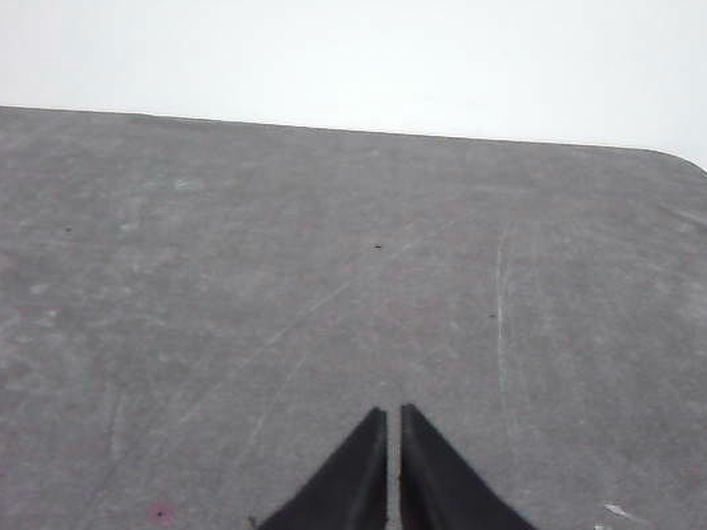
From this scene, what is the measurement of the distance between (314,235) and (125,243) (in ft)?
0.443

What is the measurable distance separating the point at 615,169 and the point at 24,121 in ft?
2.075

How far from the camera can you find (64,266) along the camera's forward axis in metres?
0.410

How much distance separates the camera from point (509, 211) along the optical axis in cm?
53.6

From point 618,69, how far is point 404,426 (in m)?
0.667

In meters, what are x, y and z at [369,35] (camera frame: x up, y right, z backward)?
(0.247, 0.018, -0.658)

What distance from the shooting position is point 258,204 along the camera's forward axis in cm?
51.5

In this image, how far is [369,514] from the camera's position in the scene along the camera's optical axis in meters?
0.088

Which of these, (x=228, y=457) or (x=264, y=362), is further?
(x=264, y=362)

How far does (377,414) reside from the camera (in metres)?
0.119

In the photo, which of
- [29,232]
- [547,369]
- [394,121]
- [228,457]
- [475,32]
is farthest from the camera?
[394,121]

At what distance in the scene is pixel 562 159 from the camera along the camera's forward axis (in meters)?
0.671

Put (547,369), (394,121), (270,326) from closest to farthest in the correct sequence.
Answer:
1. (547,369)
2. (270,326)
3. (394,121)

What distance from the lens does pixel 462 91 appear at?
683 mm

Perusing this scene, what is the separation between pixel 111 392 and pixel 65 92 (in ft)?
1.659

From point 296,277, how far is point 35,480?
0.198 m

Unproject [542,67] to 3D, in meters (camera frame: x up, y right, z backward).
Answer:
(0.220, 0.211, -0.668)

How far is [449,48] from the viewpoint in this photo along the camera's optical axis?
66.1cm

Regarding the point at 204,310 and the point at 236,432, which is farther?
the point at 204,310

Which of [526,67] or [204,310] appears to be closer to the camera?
[204,310]

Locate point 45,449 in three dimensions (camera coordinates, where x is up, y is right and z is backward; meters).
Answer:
(-0.081, -0.135, -0.273)

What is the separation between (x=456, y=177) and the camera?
59.9cm

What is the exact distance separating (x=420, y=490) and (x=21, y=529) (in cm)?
21.4
